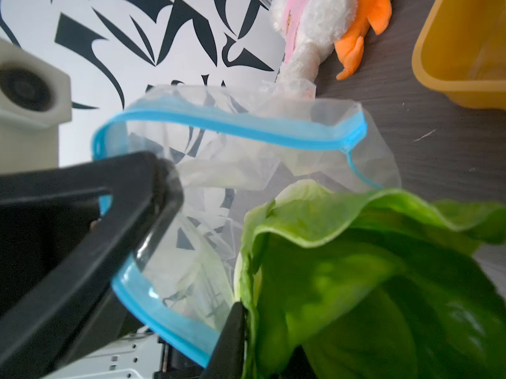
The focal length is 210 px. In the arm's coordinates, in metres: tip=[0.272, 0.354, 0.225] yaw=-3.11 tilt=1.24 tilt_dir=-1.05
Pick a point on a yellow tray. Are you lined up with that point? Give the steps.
Yellow tray: at (472, 62)
Where the gripper would land, going straight down: (265, 312)
Gap right in the picture ≈ 0.109 m
Gap up in the picture ≈ 0.219 m
Picture right, in the arm's axes = (cos(yaw), sin(yaw)) = (cos(-3.11), sin(-3.11)) = (-1.000, -0.032)
Picture up, in the arm's axes = (-sin(yaw), cos(yaw)) = (0.032, -1.000)
Move = gap right × picture right + gap up × picture up = 0.109 × (-1.000, -0.032) + 0.219 × (0.032, -1.000) = (-0.102, -0.222) m
Goal = tip + move = (0.272, 0.354) + (-0.102, -0.222) = (0.170, 0.132) m
Distance to move = √((-0.102)² + (-0.222)²) = 0.244 m
Lined up (within 0.02 m)? 0.244 ≥ 0.02, so no
